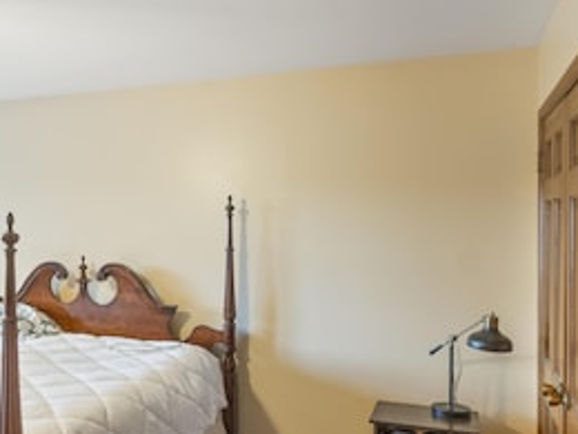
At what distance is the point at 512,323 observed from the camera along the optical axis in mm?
3700

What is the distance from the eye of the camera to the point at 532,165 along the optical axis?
3662mm

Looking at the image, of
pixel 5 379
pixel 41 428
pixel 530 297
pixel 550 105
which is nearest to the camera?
pixel 5 379

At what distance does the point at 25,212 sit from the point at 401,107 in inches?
97.2

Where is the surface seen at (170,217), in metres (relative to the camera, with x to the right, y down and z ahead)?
(-0.74, 0.00, 4.08)

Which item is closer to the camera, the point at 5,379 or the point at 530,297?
the point at 5,379

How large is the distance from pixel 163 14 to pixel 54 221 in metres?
2.05

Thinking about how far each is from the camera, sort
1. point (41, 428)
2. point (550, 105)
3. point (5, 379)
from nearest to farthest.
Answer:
point (5, 379) → point (41, 428) → point (550, 105)

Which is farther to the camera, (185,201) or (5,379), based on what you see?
(185,201)

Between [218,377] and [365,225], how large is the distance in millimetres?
1142

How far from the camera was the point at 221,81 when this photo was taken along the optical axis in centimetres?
401

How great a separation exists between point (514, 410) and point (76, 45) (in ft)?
9.17

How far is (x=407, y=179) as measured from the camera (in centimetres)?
380

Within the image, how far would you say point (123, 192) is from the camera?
4157 millimetres

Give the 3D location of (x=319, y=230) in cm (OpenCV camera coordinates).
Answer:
(14, 7, 390)

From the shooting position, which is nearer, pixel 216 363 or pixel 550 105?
pixel 550 105

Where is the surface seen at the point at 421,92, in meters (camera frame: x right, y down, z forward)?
(0.66, -0.66, 3.78)

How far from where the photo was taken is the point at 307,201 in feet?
12.8

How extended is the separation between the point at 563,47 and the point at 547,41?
561 mm

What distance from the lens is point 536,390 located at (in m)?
3.62

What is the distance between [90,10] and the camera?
2.60m

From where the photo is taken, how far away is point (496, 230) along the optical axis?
12.2 ft

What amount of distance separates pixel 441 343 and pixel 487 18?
1.63 metres
